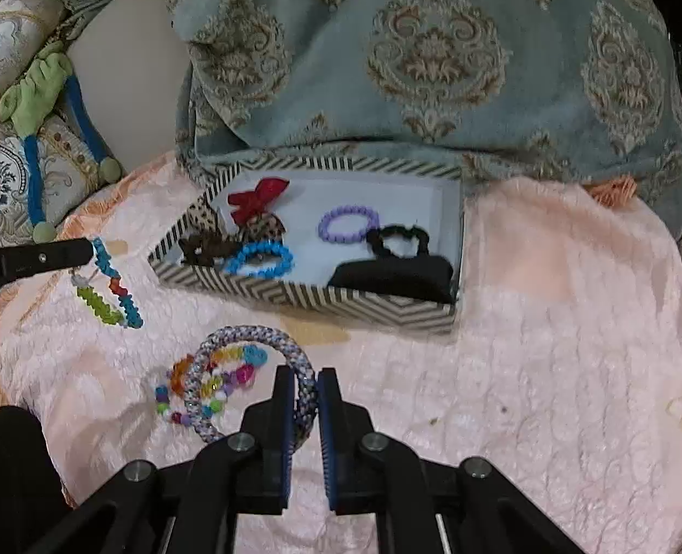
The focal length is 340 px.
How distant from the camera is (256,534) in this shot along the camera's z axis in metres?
0.157

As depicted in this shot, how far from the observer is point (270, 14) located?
1.297ft

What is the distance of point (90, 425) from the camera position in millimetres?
217

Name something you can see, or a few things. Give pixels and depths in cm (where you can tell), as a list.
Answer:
- braided ring [250, 349]
- bedspread [560, 354]: 22.6 cm
- striped box [315, 294]: 27.6 cm
- bead bracelet [111, 289]

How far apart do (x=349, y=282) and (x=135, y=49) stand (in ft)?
2.394

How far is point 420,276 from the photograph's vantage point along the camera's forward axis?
26.2 cm

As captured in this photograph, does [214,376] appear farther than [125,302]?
Yes

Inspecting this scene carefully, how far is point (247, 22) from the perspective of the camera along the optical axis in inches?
15.72

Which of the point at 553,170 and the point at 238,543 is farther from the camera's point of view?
the point at 553,170

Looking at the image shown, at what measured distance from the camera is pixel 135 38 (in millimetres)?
493

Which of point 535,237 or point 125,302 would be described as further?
point 535,237

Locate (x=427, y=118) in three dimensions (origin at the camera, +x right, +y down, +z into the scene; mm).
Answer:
(124, -217, 412)

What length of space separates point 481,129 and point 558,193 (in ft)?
0.457

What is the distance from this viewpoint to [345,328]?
278 mm

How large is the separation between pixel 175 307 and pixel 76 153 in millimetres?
732

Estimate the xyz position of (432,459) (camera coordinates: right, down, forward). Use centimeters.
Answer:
(6.3, 11.7, 18.9)

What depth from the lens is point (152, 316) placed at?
0.309 metres

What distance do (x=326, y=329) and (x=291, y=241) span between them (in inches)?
5.13
